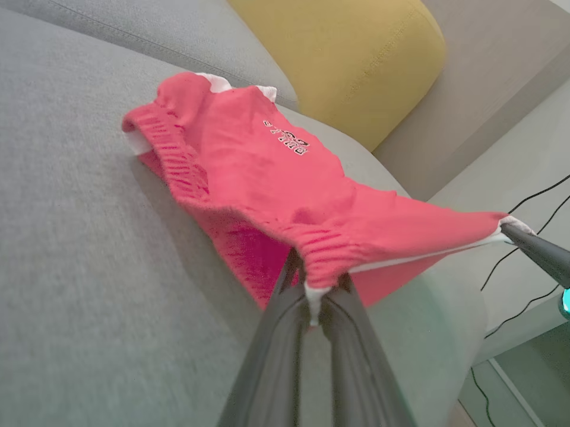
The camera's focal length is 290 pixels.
Could you check if the rounded mustard-yellow cushion @ [347, 53] is closer to the camera than 50 in?

yes

Compute the depth of the point at [402, 63] in camera coordinates. Measure in inches. No need to be exact.

28 in

Along the viewing direction, how far away is the point at [411, 105]? Measure in inches. No need to be exact.

34 in

Give me the range from the camera to the point at [45, 397]. Measure in inches. No need to be exact.

4 in

Compare the point at [502, 153] with the point at [468, 93]: which one is closer to the camera?

the point at [468, 93]

Determine whether the point at [556, 171] is positioned at a distance of less than 15 in from the camera.

no

